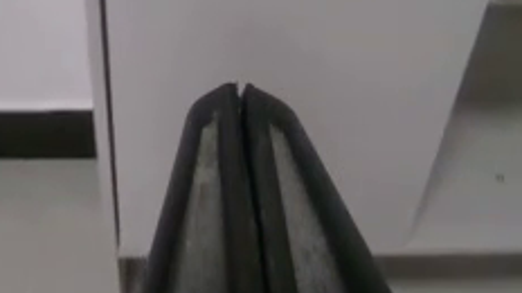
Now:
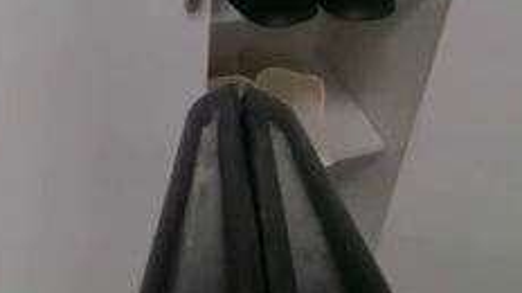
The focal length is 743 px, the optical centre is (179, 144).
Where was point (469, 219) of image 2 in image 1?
out of view
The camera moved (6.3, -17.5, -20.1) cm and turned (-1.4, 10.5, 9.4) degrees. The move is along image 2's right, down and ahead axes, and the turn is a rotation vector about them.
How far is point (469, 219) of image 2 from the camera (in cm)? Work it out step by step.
Same point in image 1: out of view, so can't triangulate
Estimated depth ≈ 69.0 cm
